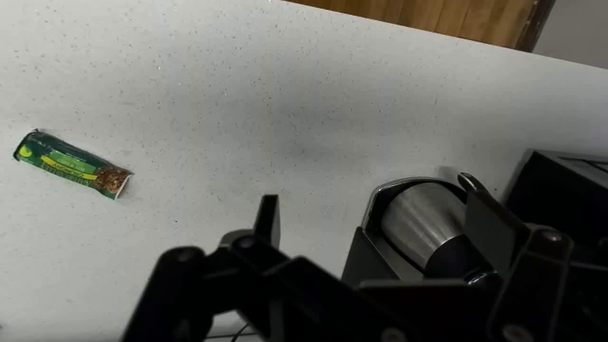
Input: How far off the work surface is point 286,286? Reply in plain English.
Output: Measured up from the work surface, point 286,286 is at 42.6 cm.
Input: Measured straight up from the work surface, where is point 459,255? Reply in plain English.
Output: Measured up from the work surface, point 459,255 is at 16.9 cm.
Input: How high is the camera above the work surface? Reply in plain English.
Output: The camera is 48.8 cm above the work surface.
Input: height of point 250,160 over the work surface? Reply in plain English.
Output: Measured up from the work surface, point 250,160 is at 0.0 cm.
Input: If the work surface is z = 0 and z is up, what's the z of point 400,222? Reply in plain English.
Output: Measured up from the work surface, point 400,222 is at 5.9 cm.
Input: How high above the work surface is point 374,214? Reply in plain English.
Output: Point 374,214 is 1.6 cm above the work surface.
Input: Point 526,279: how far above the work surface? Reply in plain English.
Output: Relative to the work surface, the height of point 526,279 is 44.1 cm.
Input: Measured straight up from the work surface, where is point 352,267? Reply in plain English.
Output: Relative to the work surface, the height of point 352,267 is 3.0 cm.
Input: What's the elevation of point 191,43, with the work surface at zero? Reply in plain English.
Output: Point 191,43 is 0.0 cm above the work surface.
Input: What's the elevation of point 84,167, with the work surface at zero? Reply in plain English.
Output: Point 84,167 is 2.5 cm above the work surface.
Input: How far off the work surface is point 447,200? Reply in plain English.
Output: Relative to the work surface, the height of point 447,200 is 6.8 cm.
